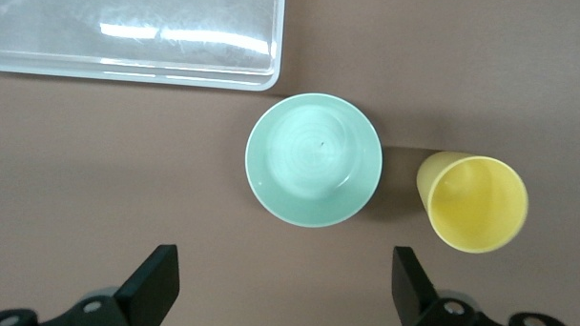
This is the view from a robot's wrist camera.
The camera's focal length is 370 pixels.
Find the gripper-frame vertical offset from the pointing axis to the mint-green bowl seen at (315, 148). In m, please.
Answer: 0.026 m up
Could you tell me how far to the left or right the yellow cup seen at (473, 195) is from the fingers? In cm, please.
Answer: 16.9 cm right
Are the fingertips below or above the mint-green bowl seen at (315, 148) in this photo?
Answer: below
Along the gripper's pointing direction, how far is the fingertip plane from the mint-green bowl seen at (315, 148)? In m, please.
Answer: 0.203 m
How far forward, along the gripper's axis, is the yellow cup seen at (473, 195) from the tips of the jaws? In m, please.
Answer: 0.188 m
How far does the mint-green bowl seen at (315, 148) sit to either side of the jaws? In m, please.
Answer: 0.017 m right
